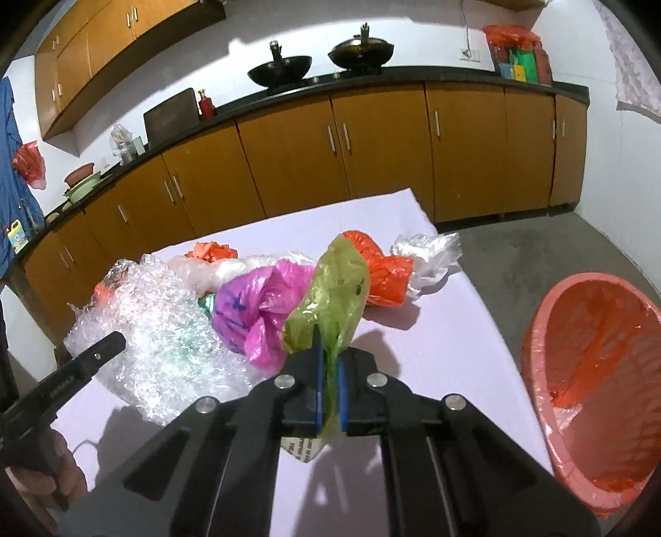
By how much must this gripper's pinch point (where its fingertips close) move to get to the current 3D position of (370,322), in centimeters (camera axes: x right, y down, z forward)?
(3.7, 1.2, 9.7)

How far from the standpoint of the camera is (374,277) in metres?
0.19

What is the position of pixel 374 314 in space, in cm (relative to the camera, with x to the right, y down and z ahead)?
(4.2, 4.2, 23.3)

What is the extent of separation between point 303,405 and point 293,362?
2.0 cm

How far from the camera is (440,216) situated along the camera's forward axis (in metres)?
1.09

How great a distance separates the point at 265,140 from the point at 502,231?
3.901 ft

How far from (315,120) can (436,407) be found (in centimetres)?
98.9

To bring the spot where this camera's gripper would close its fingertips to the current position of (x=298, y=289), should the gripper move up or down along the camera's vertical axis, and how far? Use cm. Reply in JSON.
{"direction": "up", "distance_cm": 2.4}

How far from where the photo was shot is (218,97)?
116.8 cm

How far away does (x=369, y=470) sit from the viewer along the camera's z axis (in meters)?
0.12

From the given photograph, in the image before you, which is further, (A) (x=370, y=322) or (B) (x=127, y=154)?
(B) (x=127, y=154)

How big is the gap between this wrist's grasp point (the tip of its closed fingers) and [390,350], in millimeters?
89

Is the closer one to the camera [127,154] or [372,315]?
[372,315]

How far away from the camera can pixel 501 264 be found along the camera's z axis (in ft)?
2.99

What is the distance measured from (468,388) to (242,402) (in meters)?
0.15

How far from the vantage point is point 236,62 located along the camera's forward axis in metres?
1.05

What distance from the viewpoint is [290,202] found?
104.6cm

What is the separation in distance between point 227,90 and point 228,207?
81.7 centimetres

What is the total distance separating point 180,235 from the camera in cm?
110.8

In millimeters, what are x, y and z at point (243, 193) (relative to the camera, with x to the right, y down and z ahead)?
(-366, -324, 1008)

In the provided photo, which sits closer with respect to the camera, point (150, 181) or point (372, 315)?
point (372, 315)

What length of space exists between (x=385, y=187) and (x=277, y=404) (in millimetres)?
1052

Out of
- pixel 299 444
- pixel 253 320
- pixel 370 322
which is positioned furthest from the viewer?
pixel 370 322

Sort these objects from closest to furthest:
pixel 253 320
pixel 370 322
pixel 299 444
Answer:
pixel 299 444 → pixel 253 320 → pixel 370 322

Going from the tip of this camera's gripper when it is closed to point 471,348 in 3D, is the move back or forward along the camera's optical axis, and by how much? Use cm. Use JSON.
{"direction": "forward", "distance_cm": 3.9}

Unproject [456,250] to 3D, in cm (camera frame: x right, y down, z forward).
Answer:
(11.6, -1.7, 21.2)

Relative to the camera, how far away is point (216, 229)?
3.608 feet
